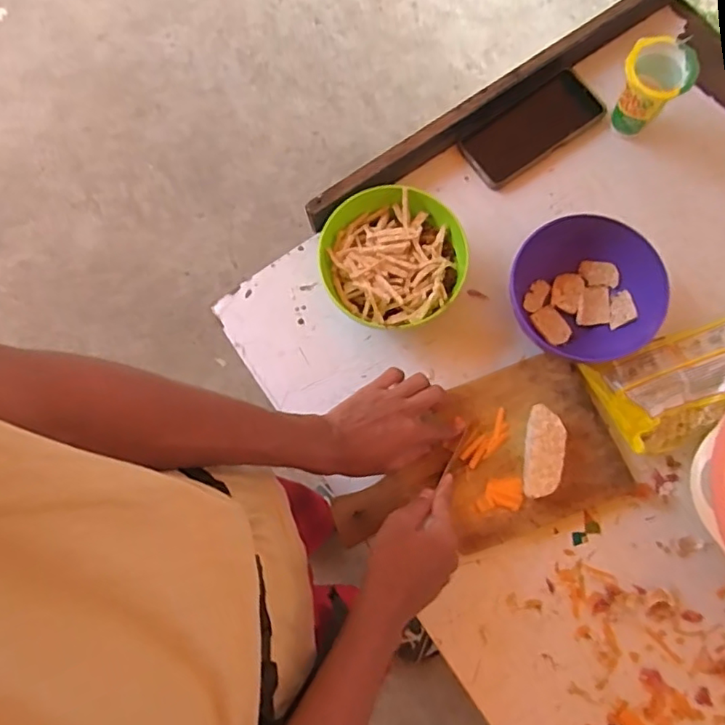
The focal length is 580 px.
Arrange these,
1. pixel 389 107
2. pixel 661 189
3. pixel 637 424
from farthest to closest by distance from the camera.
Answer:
pixel 389 107 > pixel 661 189 > pixel 637 424

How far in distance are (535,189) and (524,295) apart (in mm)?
143

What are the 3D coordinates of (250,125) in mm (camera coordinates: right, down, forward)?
(-309, -652, 1587)

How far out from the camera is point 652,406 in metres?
0.569

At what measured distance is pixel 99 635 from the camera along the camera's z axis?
259 mm

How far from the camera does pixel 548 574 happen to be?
1.922ft

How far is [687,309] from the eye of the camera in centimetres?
63.2

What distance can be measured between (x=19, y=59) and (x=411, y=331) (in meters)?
1.652

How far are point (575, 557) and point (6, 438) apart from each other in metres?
0.536

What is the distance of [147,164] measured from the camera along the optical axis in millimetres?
1560

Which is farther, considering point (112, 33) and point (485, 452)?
point (112, 33)

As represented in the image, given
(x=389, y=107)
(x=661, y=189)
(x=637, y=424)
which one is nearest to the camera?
(x=637, y=424)

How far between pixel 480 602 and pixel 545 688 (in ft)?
0.318

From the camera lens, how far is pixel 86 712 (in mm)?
239

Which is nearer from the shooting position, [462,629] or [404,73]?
[462,629]

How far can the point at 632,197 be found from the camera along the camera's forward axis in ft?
2.207

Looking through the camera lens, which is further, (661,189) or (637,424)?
(661,189)

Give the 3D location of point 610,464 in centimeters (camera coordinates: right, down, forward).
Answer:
(25.4, 10.4, 59.0)

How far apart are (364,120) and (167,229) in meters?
0.591

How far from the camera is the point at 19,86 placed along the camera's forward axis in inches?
63.01

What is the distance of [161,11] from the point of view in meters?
1.660

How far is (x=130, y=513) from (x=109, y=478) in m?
0.022

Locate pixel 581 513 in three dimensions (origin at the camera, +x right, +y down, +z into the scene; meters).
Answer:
(0.224, 0.154, 0.590)
